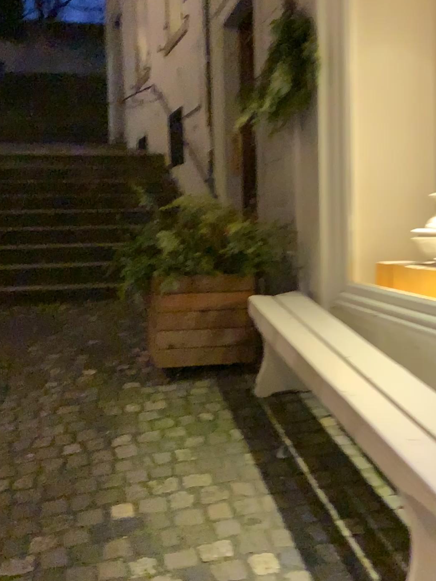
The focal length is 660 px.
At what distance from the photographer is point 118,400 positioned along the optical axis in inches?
126

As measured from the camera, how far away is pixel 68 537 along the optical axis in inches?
83.7

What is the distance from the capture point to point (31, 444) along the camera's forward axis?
2.78 m

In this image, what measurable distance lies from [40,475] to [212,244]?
4.72ft

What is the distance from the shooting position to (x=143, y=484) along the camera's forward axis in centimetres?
241

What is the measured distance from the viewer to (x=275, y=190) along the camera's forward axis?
361cm

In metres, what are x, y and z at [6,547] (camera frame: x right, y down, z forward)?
(-0.66, 0.80, 2.10)

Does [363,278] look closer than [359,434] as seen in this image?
No

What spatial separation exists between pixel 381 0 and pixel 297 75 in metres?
0.51

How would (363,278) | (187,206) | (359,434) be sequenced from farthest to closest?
(187,206), (363,278), (359,434)

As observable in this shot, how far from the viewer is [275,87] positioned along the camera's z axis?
3054mm

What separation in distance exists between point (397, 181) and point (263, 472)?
151 cm

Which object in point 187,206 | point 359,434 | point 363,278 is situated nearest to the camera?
point 359,434

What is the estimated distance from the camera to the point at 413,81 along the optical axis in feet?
10.1

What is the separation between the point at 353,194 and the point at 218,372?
3.83 ft

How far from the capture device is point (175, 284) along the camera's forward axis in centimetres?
335

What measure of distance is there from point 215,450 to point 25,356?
1.68 meters

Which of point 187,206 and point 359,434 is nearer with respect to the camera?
point 359,434

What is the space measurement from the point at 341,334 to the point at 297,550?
85cm

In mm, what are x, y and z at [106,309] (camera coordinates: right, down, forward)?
(-817, 140, 4835)

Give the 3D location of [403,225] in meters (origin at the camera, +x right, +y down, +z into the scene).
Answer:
(0.88, -0.31, 3.15)

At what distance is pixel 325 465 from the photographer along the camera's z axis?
97.4 inches
